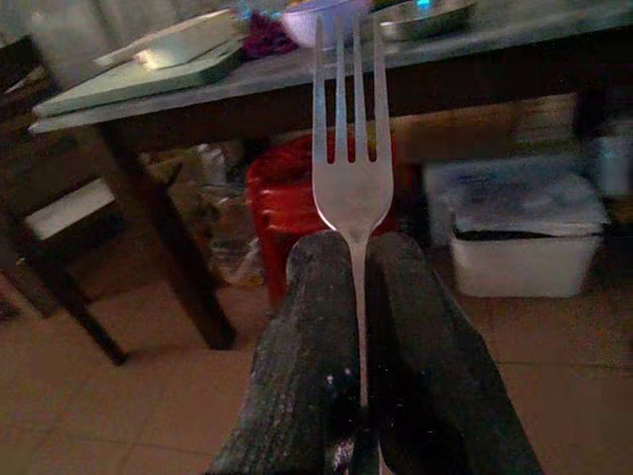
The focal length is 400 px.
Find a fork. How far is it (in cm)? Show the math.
Location: (352, 192)
Edges: (320, 215), (385, 215)
Apparent span = 385 - 320 = 65 px
True span ≈ 1.7 cm
Distance from the camera = focal length × true span / apparent span = 400 × 1.7 / 65 = 10.5 cm
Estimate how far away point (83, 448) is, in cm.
97.3
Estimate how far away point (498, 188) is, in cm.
97.8
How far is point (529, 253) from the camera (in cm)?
90.8
